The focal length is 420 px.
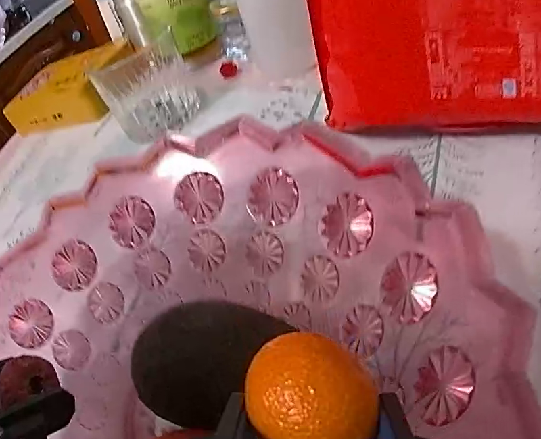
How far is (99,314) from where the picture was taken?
22.1cm

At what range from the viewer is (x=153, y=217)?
0.755ft

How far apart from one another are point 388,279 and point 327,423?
3.36 inches

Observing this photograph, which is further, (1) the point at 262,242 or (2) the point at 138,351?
(1) the point at 262,242

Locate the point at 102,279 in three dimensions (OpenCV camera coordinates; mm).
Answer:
(-98, 32, 226)

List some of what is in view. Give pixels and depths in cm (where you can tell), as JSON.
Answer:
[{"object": "dark avocado", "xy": [197, 366], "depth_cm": 14.9}, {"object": "small dark-red wrinkled fruit", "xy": [24, 383], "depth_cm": 14.6}, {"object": "orange tangerine", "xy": [312, 400], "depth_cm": 9.7}, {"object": "ribbed glass tumbler", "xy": [149, 92]}, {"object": "pink cut-glass fruit bowl", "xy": [149, 177]}]

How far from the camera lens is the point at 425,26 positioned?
21.6 centimetres

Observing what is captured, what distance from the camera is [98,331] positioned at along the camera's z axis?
218 millimetres

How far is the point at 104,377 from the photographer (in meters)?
0.21

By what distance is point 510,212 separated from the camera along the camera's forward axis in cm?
21.7

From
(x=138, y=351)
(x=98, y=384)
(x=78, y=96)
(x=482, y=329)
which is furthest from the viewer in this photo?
(x=78, y=96)

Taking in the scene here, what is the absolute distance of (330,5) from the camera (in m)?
0.23

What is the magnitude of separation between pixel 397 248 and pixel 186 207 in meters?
0.12

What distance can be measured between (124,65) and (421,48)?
220mm

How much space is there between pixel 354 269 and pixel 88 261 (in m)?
0.15

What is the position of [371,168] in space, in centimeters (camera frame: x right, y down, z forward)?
(4.3, -2.3, 17.3)

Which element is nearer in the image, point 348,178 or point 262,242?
point 348,178

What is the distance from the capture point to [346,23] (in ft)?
0.76
